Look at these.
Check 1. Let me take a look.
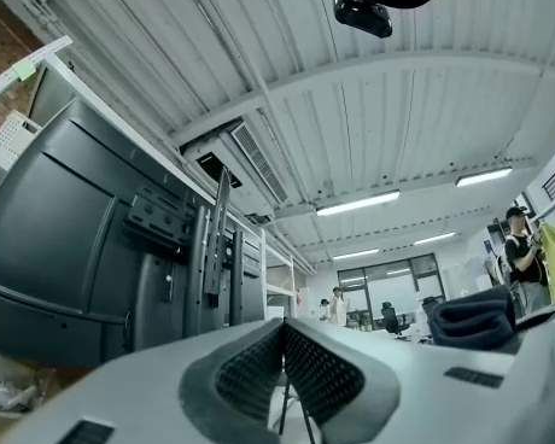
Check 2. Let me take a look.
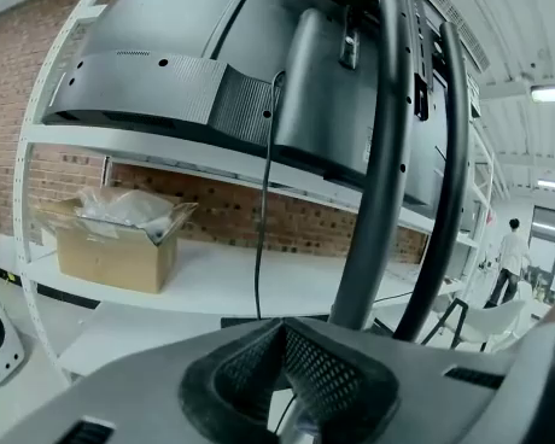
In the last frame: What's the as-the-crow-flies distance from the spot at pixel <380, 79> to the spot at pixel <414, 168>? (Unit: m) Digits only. 0.19
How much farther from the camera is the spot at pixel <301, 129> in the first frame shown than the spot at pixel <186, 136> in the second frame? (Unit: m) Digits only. 1.56
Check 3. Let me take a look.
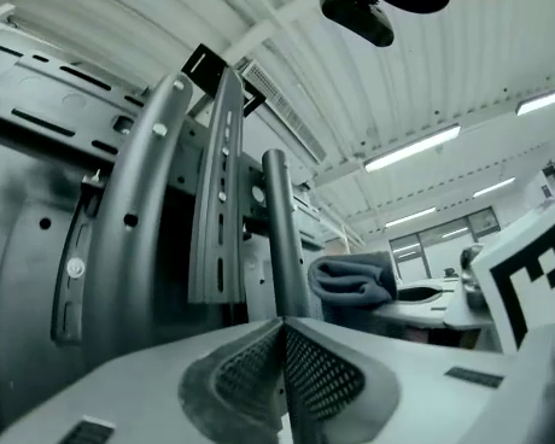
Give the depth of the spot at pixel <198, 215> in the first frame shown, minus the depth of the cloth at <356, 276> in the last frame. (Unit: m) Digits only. 0.43
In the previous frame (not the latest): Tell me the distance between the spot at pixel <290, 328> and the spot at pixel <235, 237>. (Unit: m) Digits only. 1.06
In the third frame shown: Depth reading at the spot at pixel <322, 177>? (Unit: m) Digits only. 2.50
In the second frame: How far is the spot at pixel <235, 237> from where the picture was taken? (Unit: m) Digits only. 1.12
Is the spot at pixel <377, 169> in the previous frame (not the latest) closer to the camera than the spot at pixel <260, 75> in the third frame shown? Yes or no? yes
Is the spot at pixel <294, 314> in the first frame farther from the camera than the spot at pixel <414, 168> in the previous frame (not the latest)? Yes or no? yes
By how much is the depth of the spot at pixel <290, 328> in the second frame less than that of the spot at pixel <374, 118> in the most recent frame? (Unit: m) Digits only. 1.62
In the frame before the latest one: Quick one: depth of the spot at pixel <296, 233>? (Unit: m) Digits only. 1.26
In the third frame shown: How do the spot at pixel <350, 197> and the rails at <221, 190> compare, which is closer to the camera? rails at <221, 190>
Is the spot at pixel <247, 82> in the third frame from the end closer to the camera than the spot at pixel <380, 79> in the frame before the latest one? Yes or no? no
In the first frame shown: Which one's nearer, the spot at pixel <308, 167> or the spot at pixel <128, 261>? spot at pixel <128, 261>
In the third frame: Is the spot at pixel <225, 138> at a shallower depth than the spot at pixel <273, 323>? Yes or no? no
